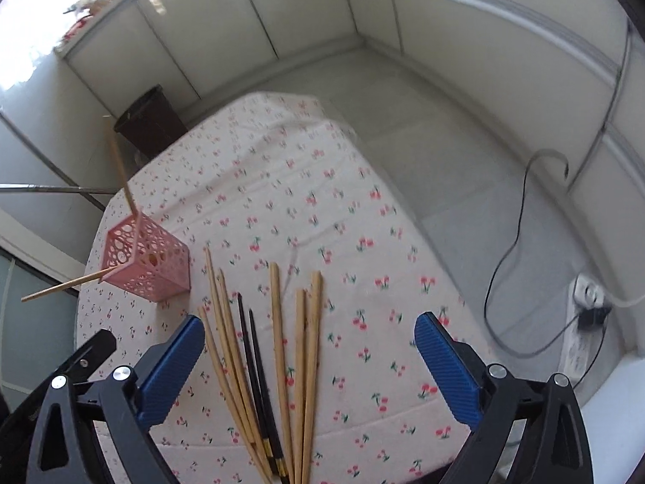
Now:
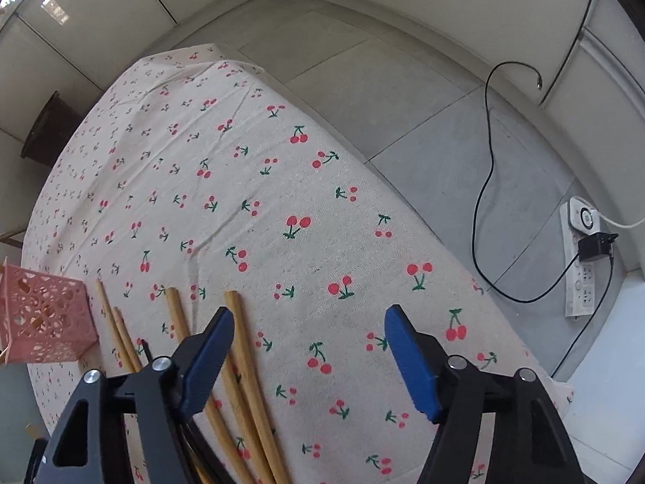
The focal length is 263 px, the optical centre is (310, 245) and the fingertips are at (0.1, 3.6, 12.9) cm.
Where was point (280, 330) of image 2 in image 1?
[341, 300]
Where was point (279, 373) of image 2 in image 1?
[334, 326]
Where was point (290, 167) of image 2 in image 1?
[368, 212]
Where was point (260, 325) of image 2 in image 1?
[330, 295]
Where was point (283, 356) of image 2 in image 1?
[339, 316]
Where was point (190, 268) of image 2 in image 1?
[292, 255]
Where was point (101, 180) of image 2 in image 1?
[222, 180]
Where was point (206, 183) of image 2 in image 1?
[312, 207]
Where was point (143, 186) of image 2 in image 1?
[261, 195]
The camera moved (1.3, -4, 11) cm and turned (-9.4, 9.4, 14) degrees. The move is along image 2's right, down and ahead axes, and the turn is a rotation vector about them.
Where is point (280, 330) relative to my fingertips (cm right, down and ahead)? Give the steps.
Same point in image 1: (341, 300)
Lens distortion: small
With the camera's turn undone = (341, 300) rotated by (9.4, -9.4, -14) degrees = (305, 252)
Shift in y = 252 - 330 = -78 px
Pixels from centre = 252 - 245 = 7 px
Depth = (focal length * move down - pixels from centre * move ahead) / shift = (263 * (-4) - 7 * 11) / (-78) = (-1052 - 77) / (-78) = -1129 / (-78) = 14.5 cm
Right of the camera: about -1.7 cm
Down from the camera: about 4.9 cm
From the fingertips = (right, down, depth) - fingertips = (-1.7, 4.9, 14.5) - (0.1, 3.6, 12.9) = (-1.8, 1.3, 1.6) cm
If I closed now, would that point be between the fingertips? maybe
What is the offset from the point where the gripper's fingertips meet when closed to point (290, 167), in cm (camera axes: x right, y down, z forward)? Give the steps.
Same point in image 1: (368, 212)
Lens distortion: too large to triangulate
Depth: about 16.5 cm
Right of the camera = (x - centre x) * depth / focal length = (290 - 310) * 16.5 / 263 = -1.3 cm
Down from the camera = (y - centre y) * depth / focal length = (167 - 245) * 16.5 / 263 = -4.9 cm
From the fingertips = (right, down, depth) - fingertips = (-1.3, -4.9, 16.5) - (0.1, 3.6, 12.9) = (-1.4, -8.5, 3.6) cm
If I closed now, would that point be between the fingertips? no
